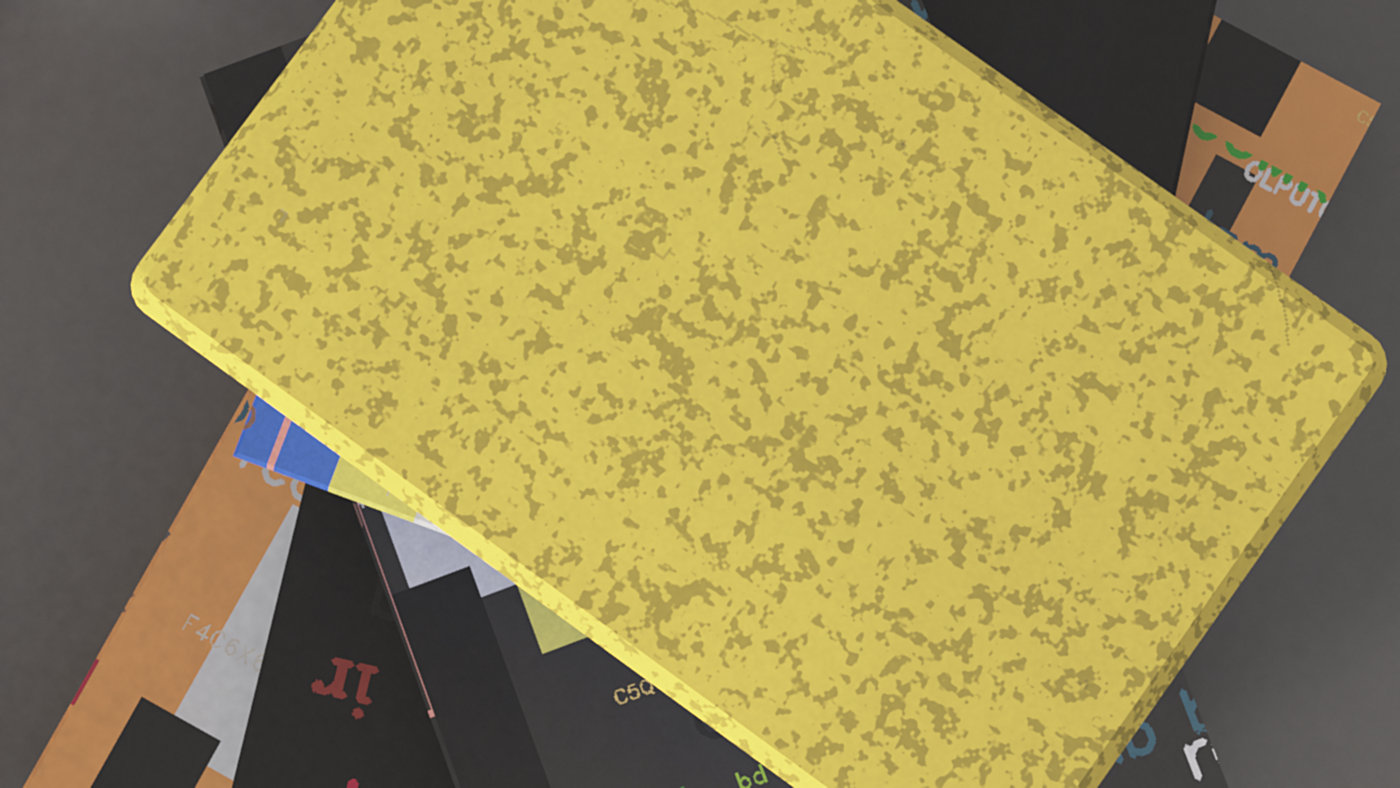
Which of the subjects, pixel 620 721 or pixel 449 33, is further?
pixel 620 721

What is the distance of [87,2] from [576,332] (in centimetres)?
26.0

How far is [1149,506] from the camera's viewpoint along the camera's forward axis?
0.759 ft

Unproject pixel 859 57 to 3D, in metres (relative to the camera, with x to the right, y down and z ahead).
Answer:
(0.016, -0.034, 0.236)

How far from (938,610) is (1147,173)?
0.698ft

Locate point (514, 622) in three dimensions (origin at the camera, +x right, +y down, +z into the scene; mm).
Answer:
(-32, 40, 404)

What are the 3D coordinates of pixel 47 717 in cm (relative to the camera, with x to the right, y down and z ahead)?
(-12.6, 6.2, 44.6)

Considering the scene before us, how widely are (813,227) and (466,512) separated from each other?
0.148 feet

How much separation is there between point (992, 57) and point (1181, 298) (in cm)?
20.1

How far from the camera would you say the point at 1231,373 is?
9.16 inches

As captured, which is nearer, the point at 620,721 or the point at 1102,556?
the point at 1102,556

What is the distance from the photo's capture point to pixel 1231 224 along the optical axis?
0.439m

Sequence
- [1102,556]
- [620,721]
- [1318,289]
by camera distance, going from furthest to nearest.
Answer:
1. [1318,289]
2. [620,721]
3. [1102,556]

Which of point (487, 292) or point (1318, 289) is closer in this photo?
point (487, 292)

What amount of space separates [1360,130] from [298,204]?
0.266m

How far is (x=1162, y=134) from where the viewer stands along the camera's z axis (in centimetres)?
42.6

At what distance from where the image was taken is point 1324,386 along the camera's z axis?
0.762 feet

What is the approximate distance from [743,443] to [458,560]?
18.1 centimetres

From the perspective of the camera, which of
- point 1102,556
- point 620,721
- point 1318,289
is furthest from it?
point 1318,289

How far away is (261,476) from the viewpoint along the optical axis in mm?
436

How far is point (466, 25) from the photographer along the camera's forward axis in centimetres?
23.6

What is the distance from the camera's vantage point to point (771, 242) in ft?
0.768

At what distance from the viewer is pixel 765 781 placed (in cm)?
40.2
